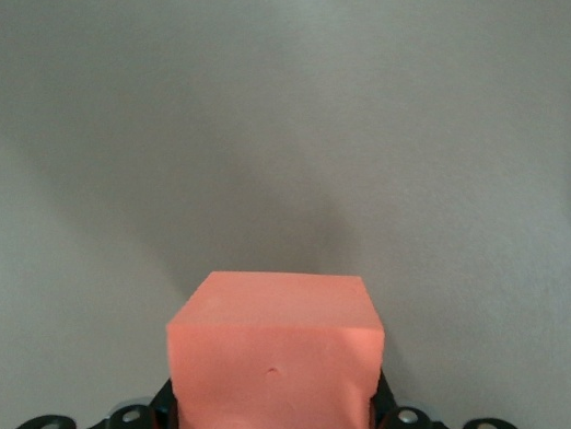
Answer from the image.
(1) what is distance of the orange block at [272, 386] to the camera
(a) 6.1 centimetres (b) 12.0 centimetres (c) 23.8 centimetres
Solution: b
(2) Looking at this photo, would you say point [535, 21] is nearer to the camera than point [248, 345]?
(a) No (b) Yes
Solution: a
(3) What is the distance between the camera and point [370, 4]?
(a) 40.7 centimetres (b) 20.5 centimetres
Solution: b
(4) What's the range from the camera to point [264, 85]?
(a) 22.0 centimetres (b) 37.3 centimetres
Solution: a
